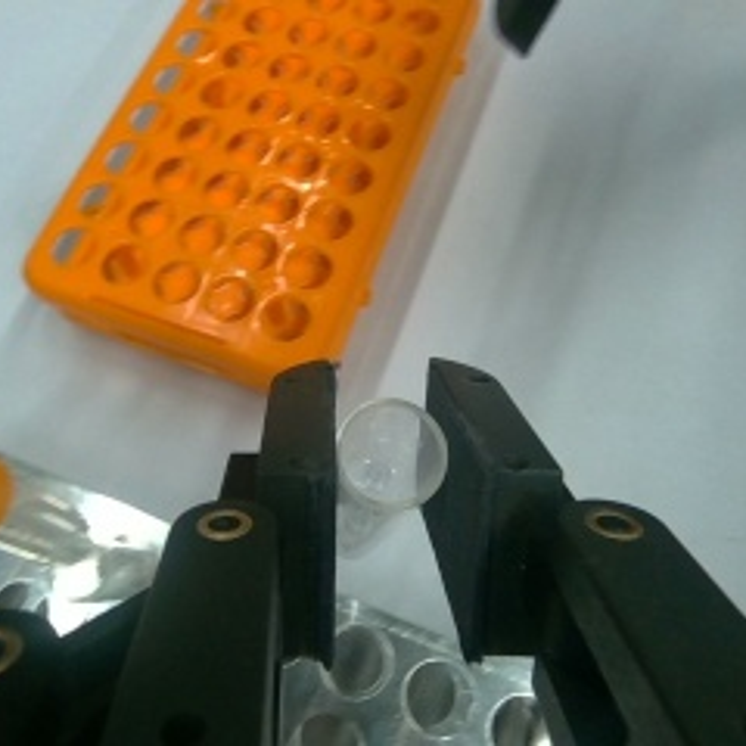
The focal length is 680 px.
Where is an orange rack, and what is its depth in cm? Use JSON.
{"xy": [203, 253], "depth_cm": 25.9}
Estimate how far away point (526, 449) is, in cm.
8.1
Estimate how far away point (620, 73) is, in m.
0.34
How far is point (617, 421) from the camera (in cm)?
27.8
